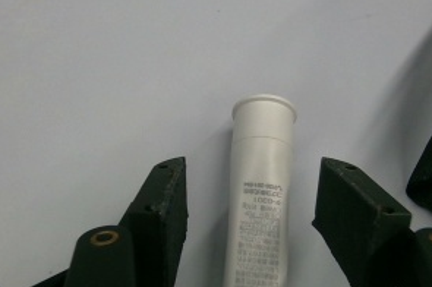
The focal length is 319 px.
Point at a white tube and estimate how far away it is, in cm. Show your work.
Location: (259, 222)
Edges: (228, 214), (285, 217)
Size in pixels = √((285 − 228)² + (217 − 214)²) = 57 px
Real size ≈ 1.9 cm
Distance = focal length × real size ÷ size in pixels = 319 × 1.9 ÷ 57 = 10.6 cm
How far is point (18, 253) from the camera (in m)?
0.12
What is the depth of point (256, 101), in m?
0.12
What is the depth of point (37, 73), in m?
0.16
